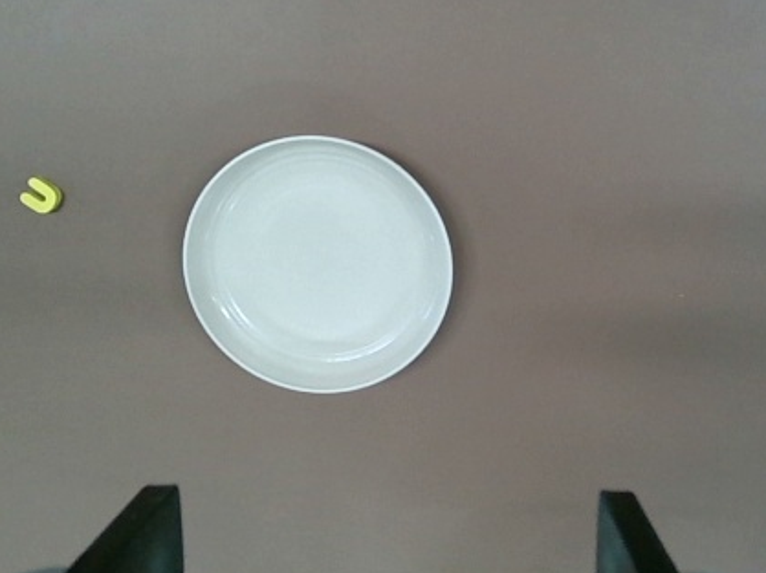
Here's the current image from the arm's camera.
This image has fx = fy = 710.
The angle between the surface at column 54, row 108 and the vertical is 90°.
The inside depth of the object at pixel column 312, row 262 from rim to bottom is 0.018 m.
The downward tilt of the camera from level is 70°.
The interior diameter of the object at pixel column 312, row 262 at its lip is 0.182 m.
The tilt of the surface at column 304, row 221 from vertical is 89°.
